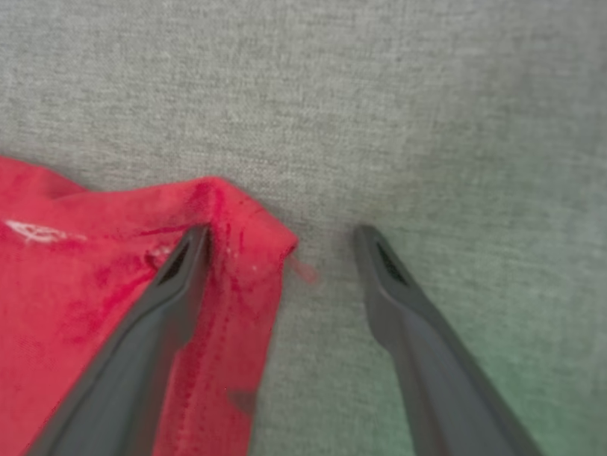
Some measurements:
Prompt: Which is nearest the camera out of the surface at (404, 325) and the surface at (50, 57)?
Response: The surface at (404, 325) is nearer the lens.

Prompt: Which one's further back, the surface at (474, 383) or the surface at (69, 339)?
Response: The surface at (69, 339) is deeper.

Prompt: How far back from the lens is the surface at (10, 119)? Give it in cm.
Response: It's about 10.3cm away.

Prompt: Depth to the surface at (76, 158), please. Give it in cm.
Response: Somewhere near 10.0cm.

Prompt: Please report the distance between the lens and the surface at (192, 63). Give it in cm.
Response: Approximately 9.7cm.

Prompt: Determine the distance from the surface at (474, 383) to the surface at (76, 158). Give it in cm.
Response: My estimate is 11.2cm.

